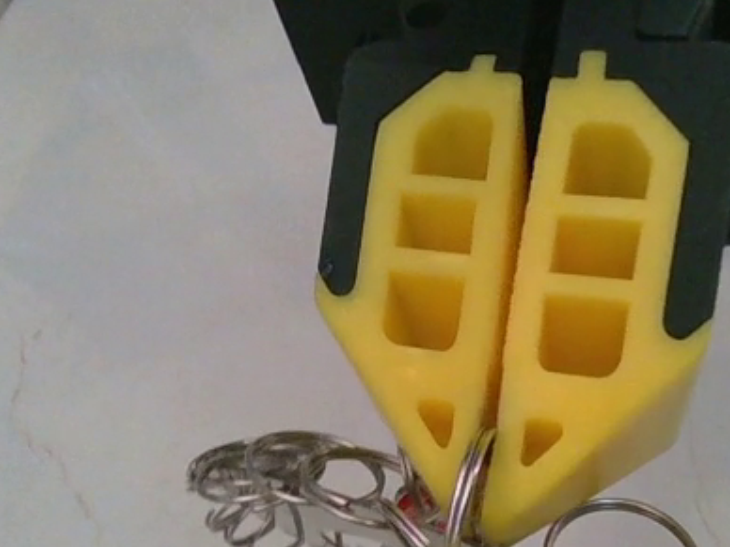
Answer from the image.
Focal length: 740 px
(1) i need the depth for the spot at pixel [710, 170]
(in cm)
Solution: approx. 9.1 centimeters
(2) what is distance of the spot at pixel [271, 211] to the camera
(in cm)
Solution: approx. 47.6 centimeters
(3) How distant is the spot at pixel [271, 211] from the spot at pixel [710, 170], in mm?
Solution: approx. 398 millimeters
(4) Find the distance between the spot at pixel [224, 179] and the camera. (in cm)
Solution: approx. 51.0 centimeters
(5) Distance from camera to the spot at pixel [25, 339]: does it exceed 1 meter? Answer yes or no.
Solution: no
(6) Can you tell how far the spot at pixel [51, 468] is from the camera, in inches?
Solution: approx. 16.3 inches
